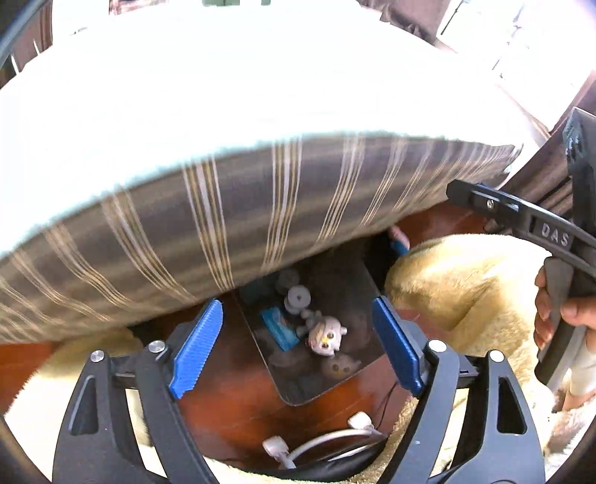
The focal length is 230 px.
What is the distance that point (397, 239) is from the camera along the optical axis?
1.828 ft

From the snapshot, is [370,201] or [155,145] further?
[370,201]

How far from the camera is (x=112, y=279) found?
3.86 inches

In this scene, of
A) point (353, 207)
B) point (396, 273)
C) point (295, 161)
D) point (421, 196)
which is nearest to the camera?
point (295, 161)

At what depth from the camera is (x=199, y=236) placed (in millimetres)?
110

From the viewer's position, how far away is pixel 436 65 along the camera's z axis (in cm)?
14.5

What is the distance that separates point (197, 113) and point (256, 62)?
34mm

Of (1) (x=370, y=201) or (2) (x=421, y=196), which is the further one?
(2) (x=421, y=196)

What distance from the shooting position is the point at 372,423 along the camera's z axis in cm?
39.7

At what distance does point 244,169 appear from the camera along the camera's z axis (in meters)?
0.09

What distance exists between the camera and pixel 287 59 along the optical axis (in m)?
0.08

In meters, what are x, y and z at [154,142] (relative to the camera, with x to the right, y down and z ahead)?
(-0.054, -0.037, 0.068)

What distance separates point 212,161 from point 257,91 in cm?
3.5

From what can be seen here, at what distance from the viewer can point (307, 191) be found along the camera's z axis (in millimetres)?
123

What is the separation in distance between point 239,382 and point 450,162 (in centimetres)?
50.7

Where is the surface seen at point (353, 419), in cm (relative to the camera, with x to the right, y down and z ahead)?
(12.4, 40.5, 39.3)

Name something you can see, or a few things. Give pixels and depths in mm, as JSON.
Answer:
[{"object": "white cup", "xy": [298, 297], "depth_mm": 446}]
